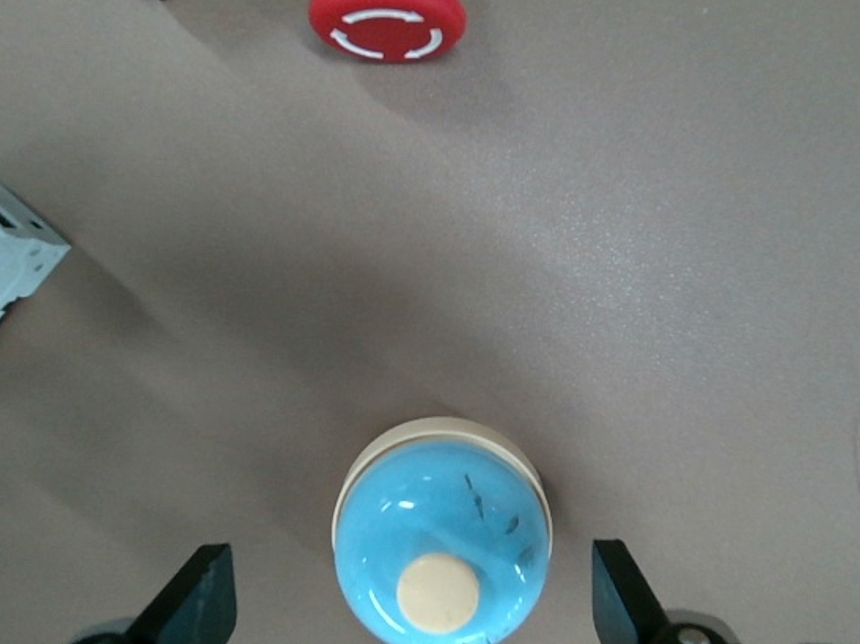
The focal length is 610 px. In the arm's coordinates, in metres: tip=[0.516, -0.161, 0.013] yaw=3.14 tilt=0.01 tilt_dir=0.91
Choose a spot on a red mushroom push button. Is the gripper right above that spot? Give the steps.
Red mushroom push button: pixel (389, 7)
Where the gripper would land: (412, 551)
Offset right in the image ≈ -0.001 m
Offset up in the image ≈ 0.136 m
Image right, in the arm's axes = (cos(yaw), sin(yaw)) = (cos(3.14), sin(3.14)) = (-1.000, 0.002)
Image up, in the arm's axes = (-sin(yaw), cos(yaw)) = (-0.002, -1.000)
Move = offset right · image right + offset up · image up = -0.001 · (-1.000, 0.002) + 0.136 · (-0.002, -1.000) = (0.001, -0.136) m
New position = tip + move = (0.516, -0.161) + (0.001, -0.136) = (0.517, -0.297) m
Distance to move = √(0.001² + (-0.136)²) = 0.136 m
Lined up (within 0.02 m)? 0.136 ≥ 0.02, so no
